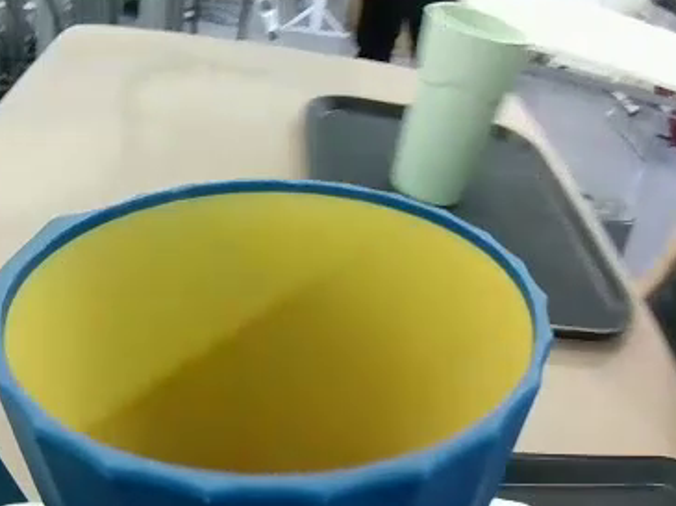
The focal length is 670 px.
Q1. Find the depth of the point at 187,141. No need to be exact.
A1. Approx. 59 cm

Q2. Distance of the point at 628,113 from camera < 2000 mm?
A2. Nope

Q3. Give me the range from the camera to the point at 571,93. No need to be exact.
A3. Approx. 357 cm

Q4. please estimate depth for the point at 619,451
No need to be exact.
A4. Approx. 40 cm

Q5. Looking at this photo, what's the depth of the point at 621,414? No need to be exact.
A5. Approx. 43 cm

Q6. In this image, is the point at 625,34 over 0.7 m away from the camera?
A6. Yep

